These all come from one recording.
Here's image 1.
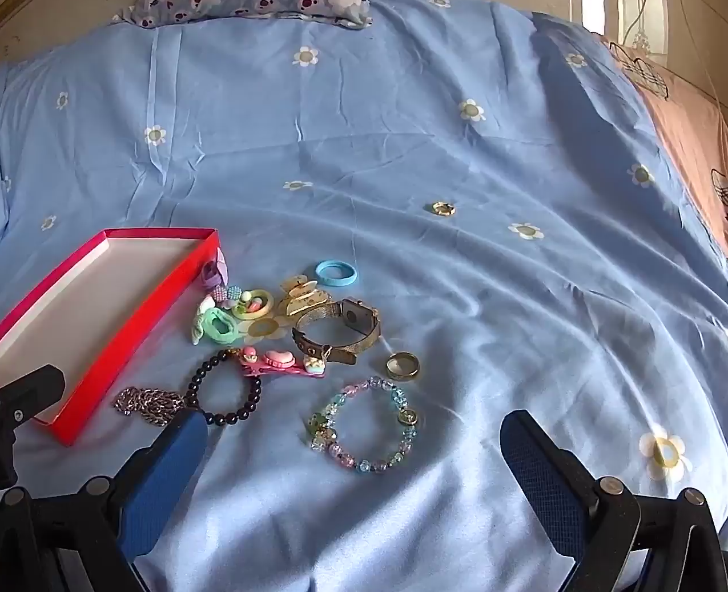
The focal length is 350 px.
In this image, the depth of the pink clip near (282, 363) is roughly 225 millimeters.
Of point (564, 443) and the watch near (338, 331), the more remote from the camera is the watch near (338, 331).
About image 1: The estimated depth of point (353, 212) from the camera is 419 millimeters.
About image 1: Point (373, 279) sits 322 millimeters from the camera.
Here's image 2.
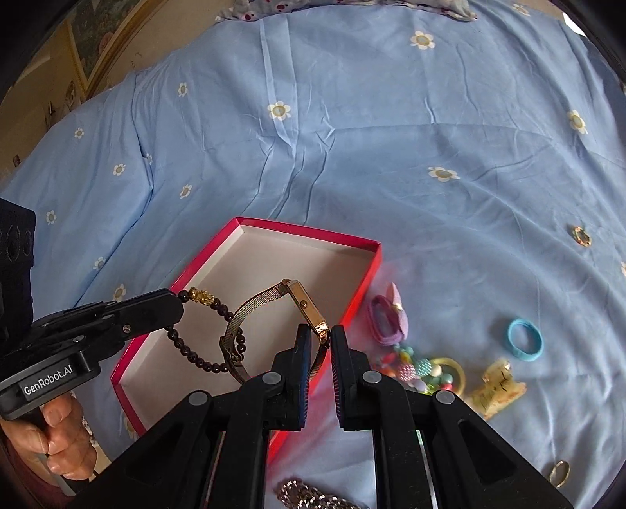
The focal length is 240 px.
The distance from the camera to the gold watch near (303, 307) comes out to 117 millimeters.
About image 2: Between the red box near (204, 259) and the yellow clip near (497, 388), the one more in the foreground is the yellow clip.
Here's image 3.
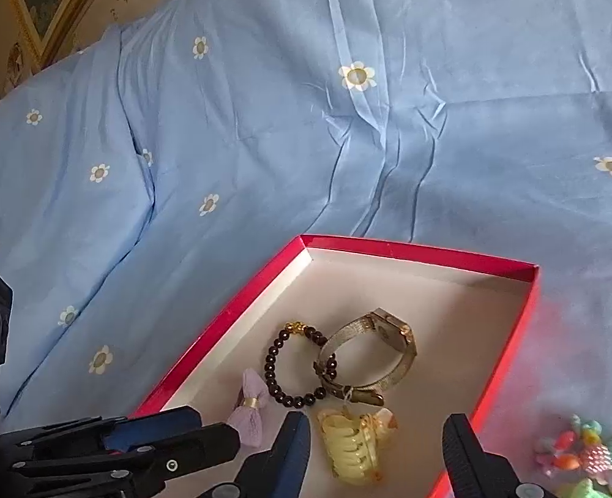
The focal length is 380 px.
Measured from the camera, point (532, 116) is 345 millimeters away.
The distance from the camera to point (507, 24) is 352 millimeters.
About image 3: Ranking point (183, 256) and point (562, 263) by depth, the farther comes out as point (183, 256).
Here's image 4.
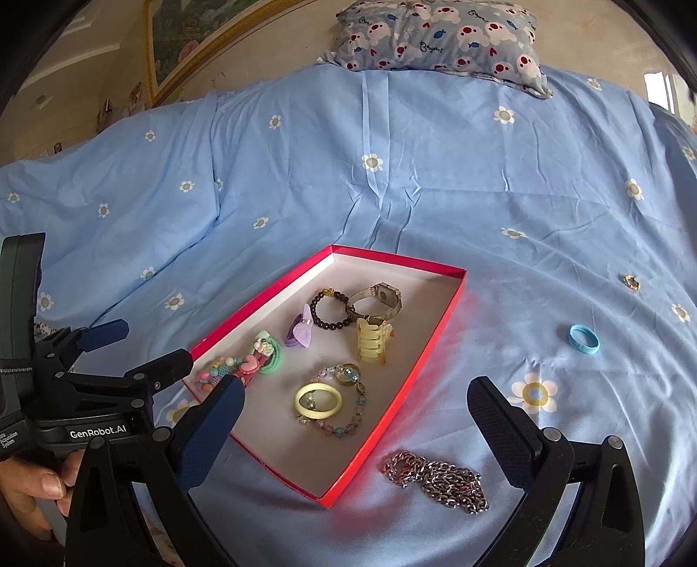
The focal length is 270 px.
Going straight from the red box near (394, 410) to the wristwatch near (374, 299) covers 161 millimeters.
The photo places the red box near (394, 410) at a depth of 185 millimeters.
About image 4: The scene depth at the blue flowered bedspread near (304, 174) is 605 millimeters.
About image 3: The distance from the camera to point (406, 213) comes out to 355 millimeters.
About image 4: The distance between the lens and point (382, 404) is 202 millimeters.
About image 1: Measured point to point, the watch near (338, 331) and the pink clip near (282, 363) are 57 millimeters apart.
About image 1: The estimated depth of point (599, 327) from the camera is 253 millimeters.
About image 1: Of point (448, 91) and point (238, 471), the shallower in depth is point (238, 471).
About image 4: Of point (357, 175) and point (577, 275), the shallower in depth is point (577, 275).
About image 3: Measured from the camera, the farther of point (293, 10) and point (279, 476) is point (293, 10).
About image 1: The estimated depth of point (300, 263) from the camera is 351 millimeters.
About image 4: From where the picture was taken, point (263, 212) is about 670 millimeters away.
